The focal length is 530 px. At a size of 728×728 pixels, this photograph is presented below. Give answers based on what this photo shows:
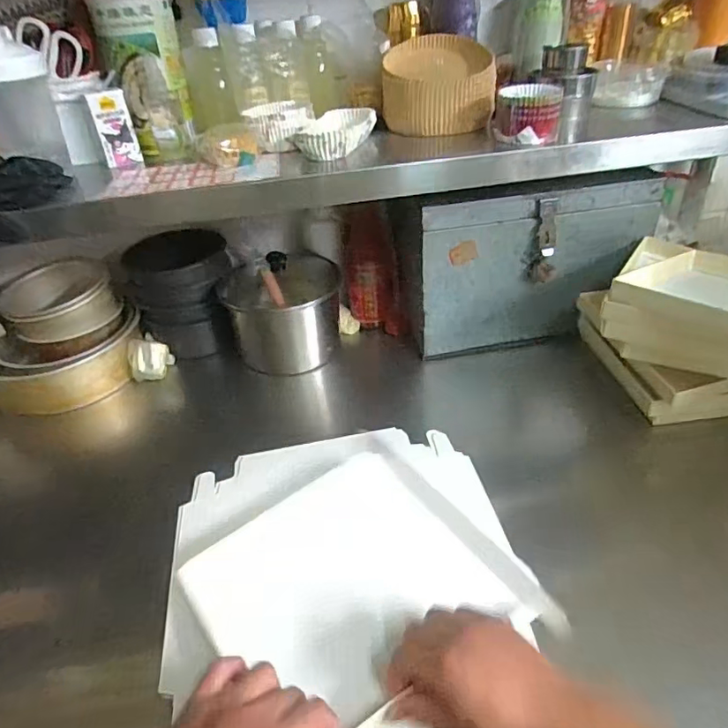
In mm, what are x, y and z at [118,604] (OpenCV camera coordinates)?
(-654, 643, 1416)

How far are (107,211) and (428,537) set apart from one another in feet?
2.47

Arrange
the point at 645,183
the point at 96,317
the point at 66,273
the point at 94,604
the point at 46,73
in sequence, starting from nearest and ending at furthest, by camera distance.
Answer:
the point at 46,73, the point at 645,183, the point at 96,317, the point at 66,273, the point at 94,604

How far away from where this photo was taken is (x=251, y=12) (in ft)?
2.50

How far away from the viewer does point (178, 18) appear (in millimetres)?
738

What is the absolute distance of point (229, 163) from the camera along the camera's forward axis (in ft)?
2.14

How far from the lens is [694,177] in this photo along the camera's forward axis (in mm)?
952

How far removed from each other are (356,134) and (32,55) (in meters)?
0.39

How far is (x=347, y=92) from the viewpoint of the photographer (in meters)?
0.80

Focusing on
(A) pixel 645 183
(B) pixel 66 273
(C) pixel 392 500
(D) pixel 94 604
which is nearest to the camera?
(C) pixel 392 500

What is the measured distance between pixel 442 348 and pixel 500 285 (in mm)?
133

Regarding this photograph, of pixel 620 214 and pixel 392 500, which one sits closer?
pixel 392 500

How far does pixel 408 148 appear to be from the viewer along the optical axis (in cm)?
74.8

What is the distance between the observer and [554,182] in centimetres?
68.7

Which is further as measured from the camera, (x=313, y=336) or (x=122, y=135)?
(x=313, y=336)

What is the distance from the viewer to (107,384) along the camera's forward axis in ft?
2.68

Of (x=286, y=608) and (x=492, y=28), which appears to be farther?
(x=492, y=28)

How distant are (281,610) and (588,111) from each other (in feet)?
2.49

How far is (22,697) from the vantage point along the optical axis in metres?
1.30

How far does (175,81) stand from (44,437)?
617 millimetres

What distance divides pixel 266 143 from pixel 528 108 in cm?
32.6

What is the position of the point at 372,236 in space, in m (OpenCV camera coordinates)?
(0.014, -0.202, 0.852)

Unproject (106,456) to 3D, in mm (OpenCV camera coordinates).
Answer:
(-486, 175, 1005)
